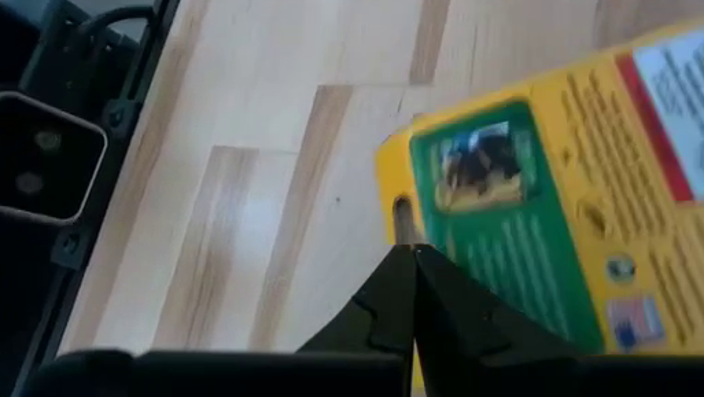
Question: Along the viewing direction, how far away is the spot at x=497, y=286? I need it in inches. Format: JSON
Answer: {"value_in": 4.0}

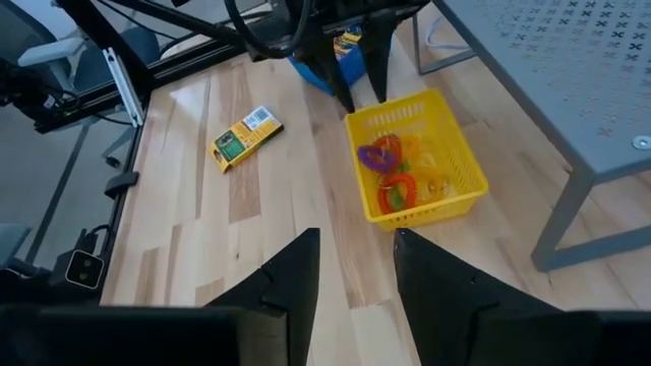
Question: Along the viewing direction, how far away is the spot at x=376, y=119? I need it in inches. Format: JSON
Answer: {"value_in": 15.8}

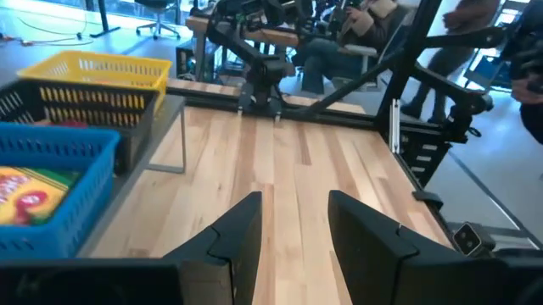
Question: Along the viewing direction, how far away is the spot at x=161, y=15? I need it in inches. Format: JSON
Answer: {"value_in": 182.7}

